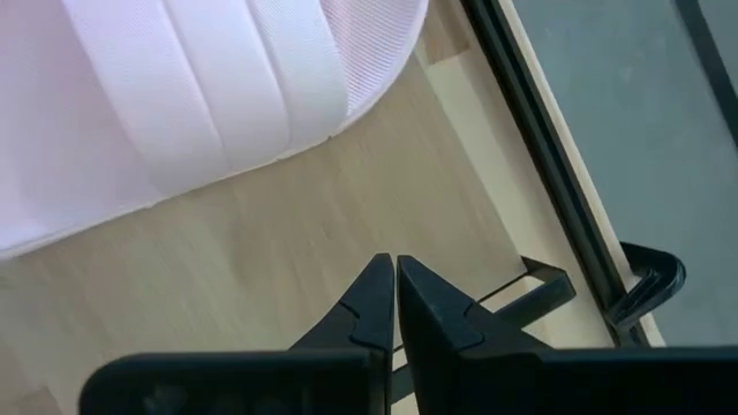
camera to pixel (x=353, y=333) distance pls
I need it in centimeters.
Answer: 6.2 cm.
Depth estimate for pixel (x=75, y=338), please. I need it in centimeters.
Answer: 16.3 cm.
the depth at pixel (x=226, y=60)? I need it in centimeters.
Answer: 10.9 cm.
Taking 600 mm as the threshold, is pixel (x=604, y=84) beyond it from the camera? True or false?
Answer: True.
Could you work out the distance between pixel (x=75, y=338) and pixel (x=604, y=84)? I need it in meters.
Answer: 1.543 m.
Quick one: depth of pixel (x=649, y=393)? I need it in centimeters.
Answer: 3.6 cm.
